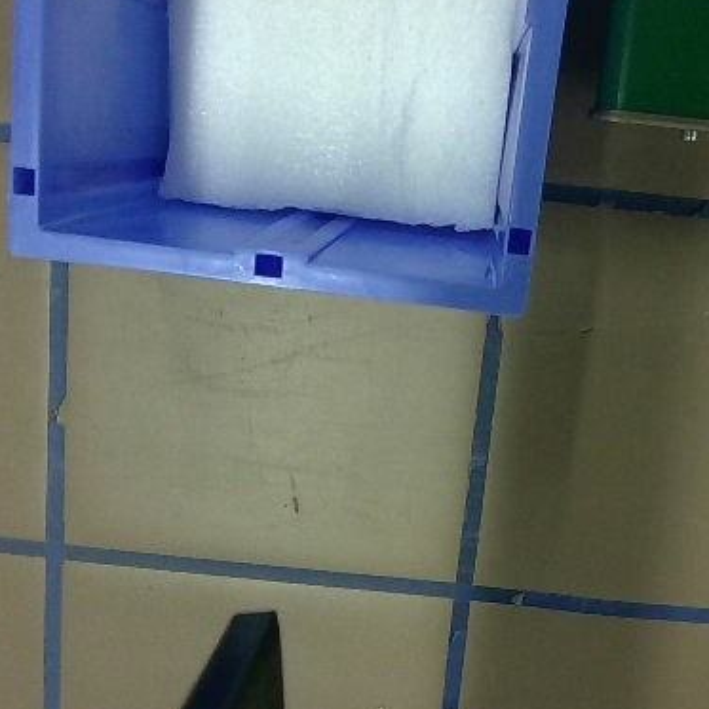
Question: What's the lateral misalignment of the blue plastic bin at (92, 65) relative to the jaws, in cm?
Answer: Roughly 16.9 cm to the left for the blue plastic bin at (92, 65).

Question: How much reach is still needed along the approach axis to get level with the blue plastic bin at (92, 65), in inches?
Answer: About 8.5 in, forward only.

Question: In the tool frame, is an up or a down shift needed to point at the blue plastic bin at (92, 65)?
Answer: For pointing at the blue plastic bin at (92, 65), the required vertical shift in the tool frame is up.

